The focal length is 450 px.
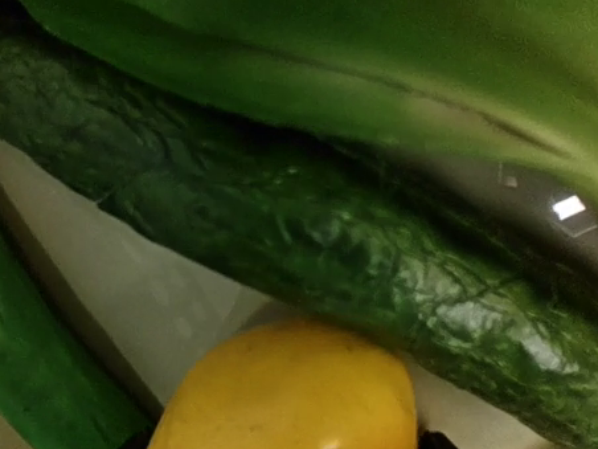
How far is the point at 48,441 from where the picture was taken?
0.090 m

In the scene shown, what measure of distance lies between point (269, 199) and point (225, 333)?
4.2 centimetres

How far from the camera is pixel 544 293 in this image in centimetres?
6.4

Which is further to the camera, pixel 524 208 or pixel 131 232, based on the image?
pixel 131 232

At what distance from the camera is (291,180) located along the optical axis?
0.218 feet

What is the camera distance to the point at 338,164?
0.068m

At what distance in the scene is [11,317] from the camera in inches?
3.49

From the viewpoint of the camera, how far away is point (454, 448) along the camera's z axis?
8.2cm

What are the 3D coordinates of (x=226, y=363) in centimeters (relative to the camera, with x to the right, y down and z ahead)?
(-1.2, 2.4, 7.4)

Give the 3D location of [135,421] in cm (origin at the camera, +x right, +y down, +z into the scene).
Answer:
(-4.2, 5.1, 10.3)

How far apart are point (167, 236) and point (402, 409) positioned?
0.049 meters

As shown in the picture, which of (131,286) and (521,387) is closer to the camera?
(521,387)

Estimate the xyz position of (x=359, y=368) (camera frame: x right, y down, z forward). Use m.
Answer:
(0.010, 0.024, 0.071)

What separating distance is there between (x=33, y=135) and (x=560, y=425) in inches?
4.26

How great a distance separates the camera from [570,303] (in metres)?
0.065

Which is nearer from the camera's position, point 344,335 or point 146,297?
point 344,335

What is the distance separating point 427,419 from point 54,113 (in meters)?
0.098

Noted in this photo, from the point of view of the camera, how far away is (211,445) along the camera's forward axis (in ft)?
0.209

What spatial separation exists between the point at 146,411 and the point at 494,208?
100 mm

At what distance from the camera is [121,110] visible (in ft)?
0.221
